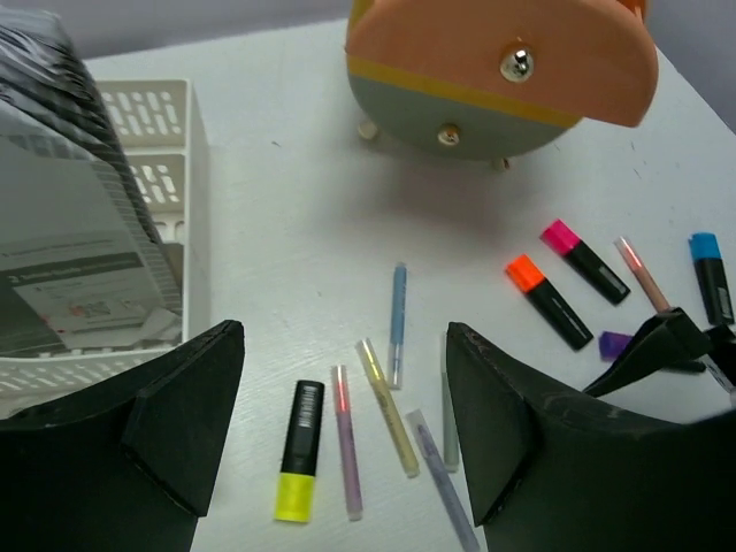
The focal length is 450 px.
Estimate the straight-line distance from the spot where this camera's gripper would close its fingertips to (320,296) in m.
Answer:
0.27

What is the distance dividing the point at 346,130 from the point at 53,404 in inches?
18.39

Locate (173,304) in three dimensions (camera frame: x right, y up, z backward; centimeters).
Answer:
(-14.7, -1.9, -35.6)

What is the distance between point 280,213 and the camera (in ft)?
1.48

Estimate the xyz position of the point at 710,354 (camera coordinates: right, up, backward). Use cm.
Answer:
(19.9, -4.2, -25.3)

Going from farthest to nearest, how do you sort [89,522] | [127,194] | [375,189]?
[375,189] > [127,194] > [89,522]

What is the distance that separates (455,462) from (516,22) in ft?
1.06

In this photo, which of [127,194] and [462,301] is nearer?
[127,194]

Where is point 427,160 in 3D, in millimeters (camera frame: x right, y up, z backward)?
(76, 134, -503)

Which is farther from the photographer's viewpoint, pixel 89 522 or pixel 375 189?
pixel 375 189

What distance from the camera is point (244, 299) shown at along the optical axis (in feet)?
1.34

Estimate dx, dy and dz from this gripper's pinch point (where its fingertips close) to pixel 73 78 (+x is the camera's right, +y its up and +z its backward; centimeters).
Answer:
(-11.8, 10.3, -4.3)

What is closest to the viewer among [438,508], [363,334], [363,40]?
[363,40]

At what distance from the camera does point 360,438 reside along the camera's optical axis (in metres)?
0.37

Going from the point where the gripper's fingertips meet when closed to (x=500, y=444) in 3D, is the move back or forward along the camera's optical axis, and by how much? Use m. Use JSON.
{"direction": "back", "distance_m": 0.060}

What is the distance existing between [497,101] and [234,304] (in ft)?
0.98

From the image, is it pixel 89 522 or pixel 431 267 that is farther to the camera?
pixel 431 267

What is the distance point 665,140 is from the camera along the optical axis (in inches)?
22.55

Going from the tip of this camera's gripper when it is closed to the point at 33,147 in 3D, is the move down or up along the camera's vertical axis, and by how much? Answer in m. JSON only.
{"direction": "up", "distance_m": 0.076}

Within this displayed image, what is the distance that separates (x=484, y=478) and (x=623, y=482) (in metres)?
0.05

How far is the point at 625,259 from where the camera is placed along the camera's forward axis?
48.4 centimetres

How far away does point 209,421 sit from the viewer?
0.384 ft

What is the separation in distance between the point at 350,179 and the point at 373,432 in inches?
10.05

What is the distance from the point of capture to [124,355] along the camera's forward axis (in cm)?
30.7

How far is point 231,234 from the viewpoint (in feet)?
1.42

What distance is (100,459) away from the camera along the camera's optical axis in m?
0.07

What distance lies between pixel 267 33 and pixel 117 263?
0.39 meters
